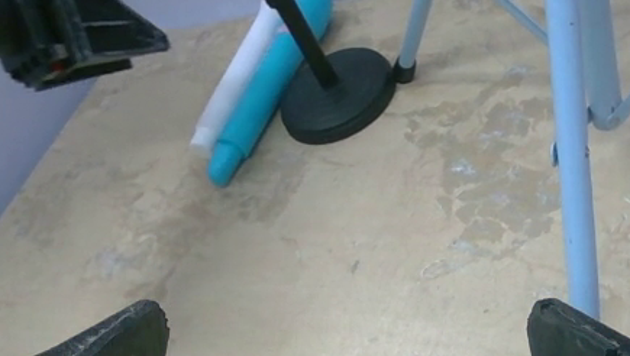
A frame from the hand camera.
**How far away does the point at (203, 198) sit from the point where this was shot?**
around 0.578 m

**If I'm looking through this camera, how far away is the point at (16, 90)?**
around 0.800 m

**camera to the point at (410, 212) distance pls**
around 0.456 m

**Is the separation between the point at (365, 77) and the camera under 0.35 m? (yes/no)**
no

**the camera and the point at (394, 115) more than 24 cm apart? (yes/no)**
yes

